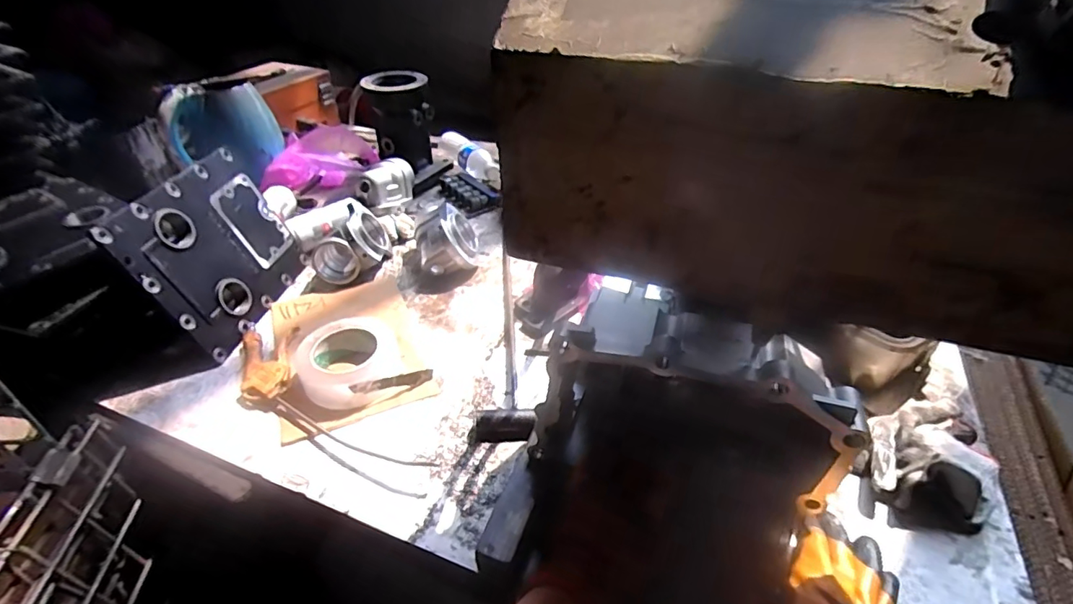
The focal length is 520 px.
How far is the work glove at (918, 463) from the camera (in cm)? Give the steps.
Edge pixels: (929, 400), (929, 529)
True size: about 13.4 cm
Size in the image = 529 - 400 = 129 px
Depth = focal length * true size / size in the image = 520 * 13.4 / 129 = 54.0 cm
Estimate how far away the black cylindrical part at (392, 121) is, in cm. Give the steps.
Edge pixels: (415, 71), (416, 172)
True size: about 20.4 cm
Size in the image = sqrt((416 - 415)^2 + (172 - 71)^2) = 101 px
Depth = focal length * true size / size in the image = 520 * 20.4 / 101 = 105.0 cm
